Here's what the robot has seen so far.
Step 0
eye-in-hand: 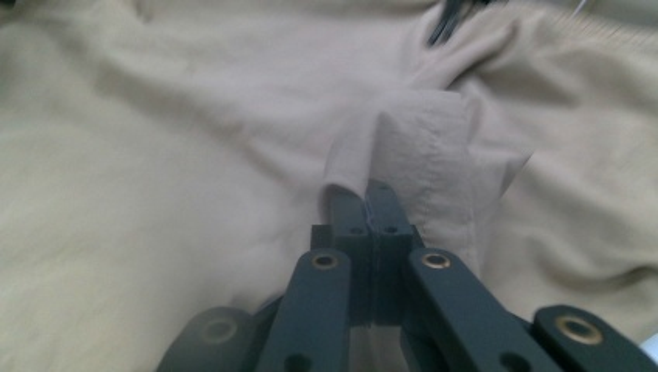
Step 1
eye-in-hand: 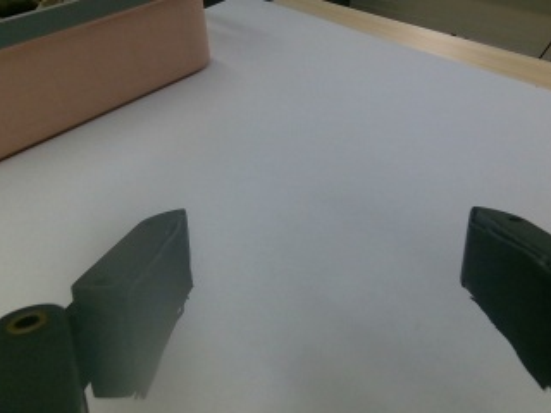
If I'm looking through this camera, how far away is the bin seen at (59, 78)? 28.4 cm
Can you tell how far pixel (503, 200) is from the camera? 22.3 cm
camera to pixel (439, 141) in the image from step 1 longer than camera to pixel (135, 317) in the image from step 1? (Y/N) Y
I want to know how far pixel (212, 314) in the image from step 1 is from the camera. 18.8 cm
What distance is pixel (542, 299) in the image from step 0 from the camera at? 16.7 cm
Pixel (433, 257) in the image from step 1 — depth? 19.9 cm
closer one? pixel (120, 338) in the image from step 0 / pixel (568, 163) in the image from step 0 pixel (120, 338) in the image from step 0
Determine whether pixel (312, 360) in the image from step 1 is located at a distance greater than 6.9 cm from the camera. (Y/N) Y
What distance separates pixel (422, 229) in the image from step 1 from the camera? 21.2 cm
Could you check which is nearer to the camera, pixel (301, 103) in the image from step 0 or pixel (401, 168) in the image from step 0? pixel (401, 168) in the image from step 0
